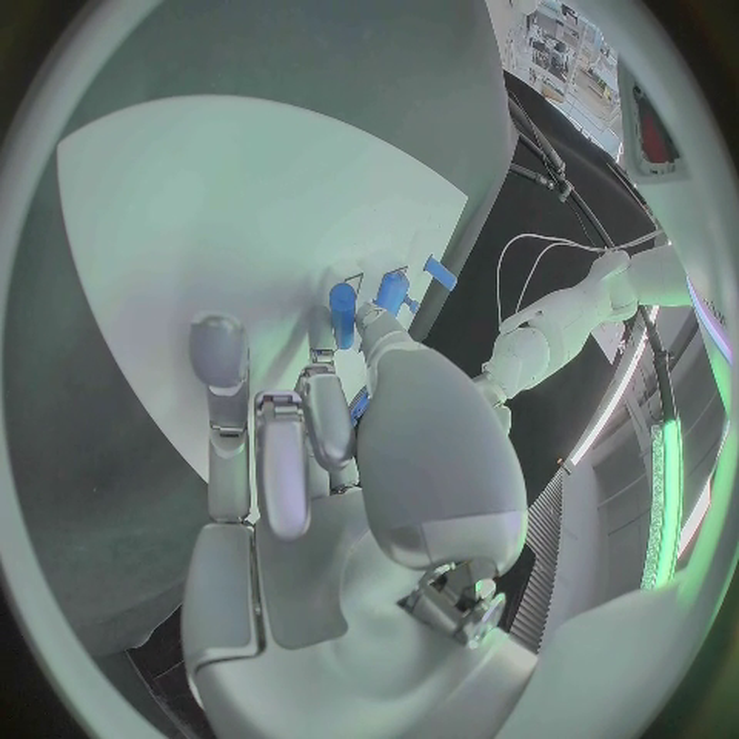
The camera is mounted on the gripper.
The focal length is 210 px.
From the lens, the spot at pixel (525, 364) is about 29 cm away.
The spot at pixel (388, 203) is more remote from the camera than the spot at pixel (237, 297) by 5 cm.
In the depth comparison of the spot at pixel (259, 210) and the spot at pixel (293, 264), the closer one is the spot at pixel (259, 210).
The spot at pixel (351, 163) lies at roughly 8 cm from the camera.
The z-distance from the camera to the spot at pixel (354, 173) is 9 cm.
